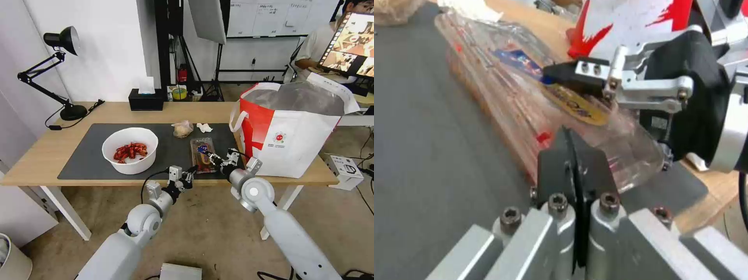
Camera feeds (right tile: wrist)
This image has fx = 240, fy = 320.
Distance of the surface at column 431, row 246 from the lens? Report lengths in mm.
Approximately 102 millimetres.
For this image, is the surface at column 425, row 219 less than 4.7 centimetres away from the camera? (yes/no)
No.
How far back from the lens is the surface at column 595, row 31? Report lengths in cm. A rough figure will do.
Approximately 38 centimetres.
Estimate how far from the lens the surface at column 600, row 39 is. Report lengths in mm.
Approximately 375 millimetres.
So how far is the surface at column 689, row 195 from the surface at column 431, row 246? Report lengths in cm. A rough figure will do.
Approximately 21 centimetres.
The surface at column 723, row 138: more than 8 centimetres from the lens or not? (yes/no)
Yes.
